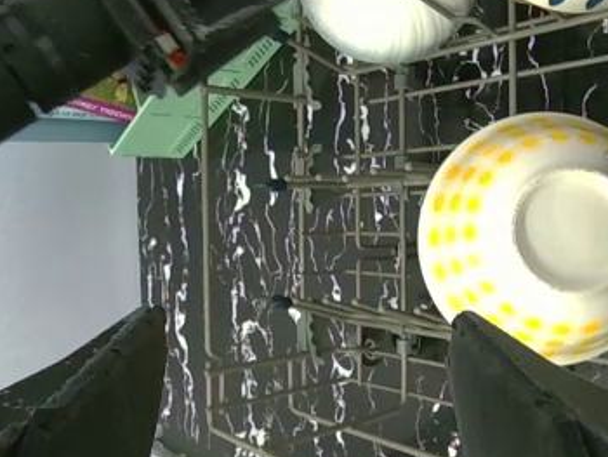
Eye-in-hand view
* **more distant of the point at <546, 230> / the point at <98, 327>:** The point at <98, 327>.
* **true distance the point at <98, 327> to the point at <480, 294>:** 67 cm.
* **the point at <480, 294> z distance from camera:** 30 cm.
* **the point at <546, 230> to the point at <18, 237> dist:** 68 cm.
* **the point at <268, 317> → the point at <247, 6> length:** 39 cm.
